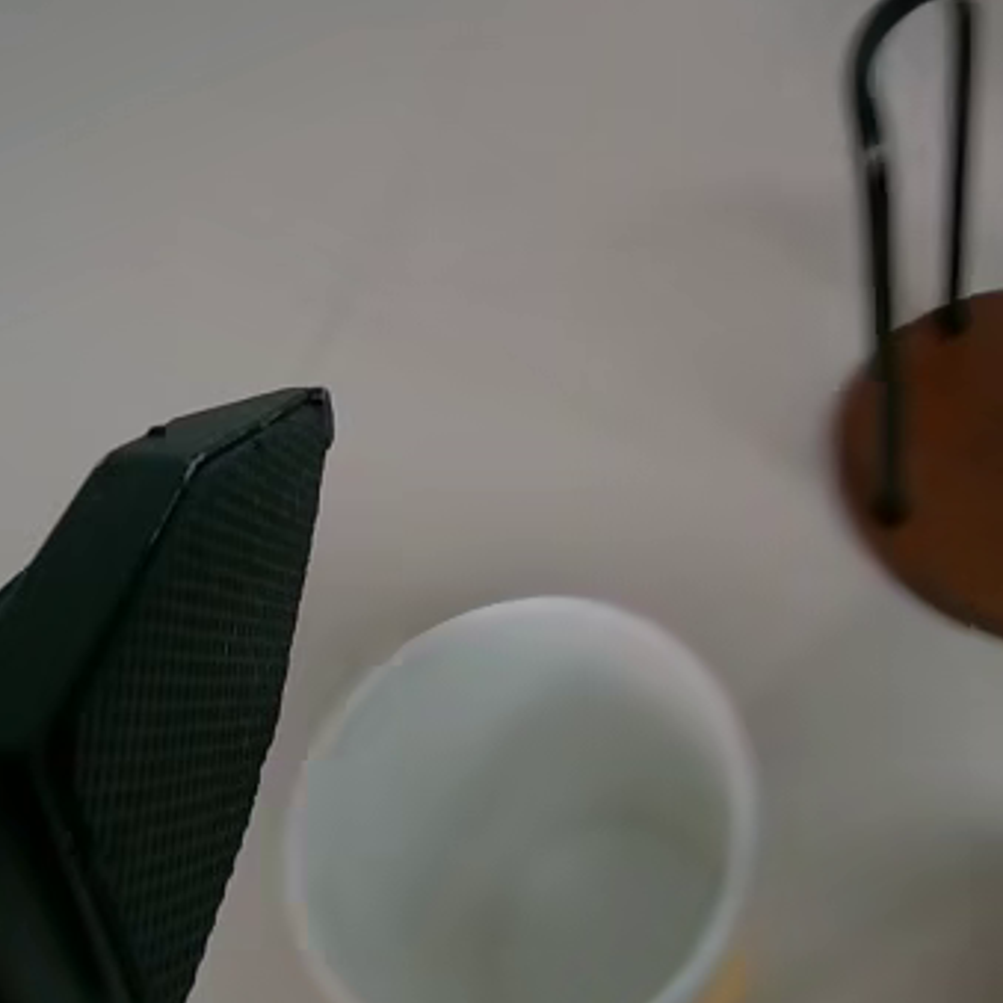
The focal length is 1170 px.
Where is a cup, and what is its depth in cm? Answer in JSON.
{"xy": [522, 829], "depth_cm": 24.4}
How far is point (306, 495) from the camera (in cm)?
9.7
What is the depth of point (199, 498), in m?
0.074
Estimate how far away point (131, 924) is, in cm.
6.5
